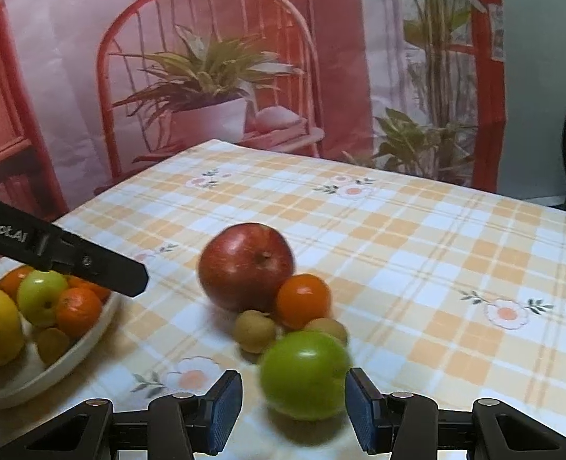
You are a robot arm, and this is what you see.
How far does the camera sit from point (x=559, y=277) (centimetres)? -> 24.7 cm from the camera.
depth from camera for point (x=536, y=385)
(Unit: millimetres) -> About 173 mm from the camera.
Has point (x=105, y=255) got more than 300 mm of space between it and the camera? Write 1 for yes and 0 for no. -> 0
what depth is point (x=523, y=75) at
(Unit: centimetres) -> 110.7 cm.
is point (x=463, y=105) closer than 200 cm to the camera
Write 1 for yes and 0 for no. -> 1
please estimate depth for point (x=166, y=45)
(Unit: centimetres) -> That's 62.6 cm.
